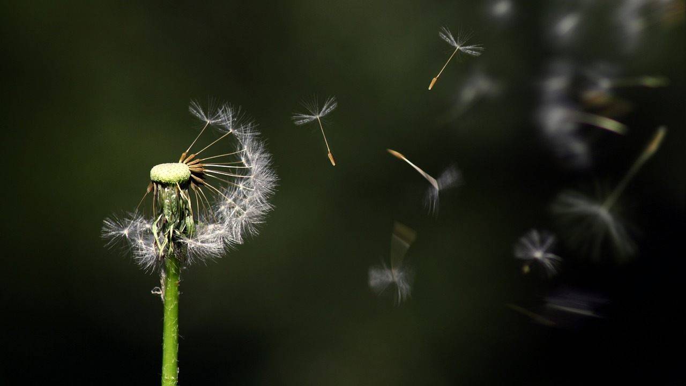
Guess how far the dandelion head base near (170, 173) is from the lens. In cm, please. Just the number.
16.6

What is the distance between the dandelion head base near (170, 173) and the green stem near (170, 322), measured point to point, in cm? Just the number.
3.3

